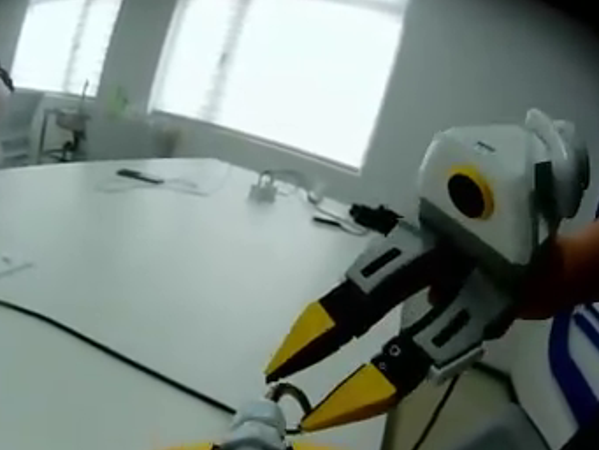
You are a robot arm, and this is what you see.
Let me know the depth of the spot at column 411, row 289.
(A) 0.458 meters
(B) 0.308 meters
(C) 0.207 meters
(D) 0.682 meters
C
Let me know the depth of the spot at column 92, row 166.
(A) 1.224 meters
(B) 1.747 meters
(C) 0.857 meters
A
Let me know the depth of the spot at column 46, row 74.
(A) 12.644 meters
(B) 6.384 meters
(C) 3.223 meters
C
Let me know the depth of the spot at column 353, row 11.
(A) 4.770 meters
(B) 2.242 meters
B
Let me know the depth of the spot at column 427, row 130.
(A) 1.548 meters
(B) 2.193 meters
B
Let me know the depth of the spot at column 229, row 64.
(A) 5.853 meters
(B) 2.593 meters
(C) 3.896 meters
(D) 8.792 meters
B
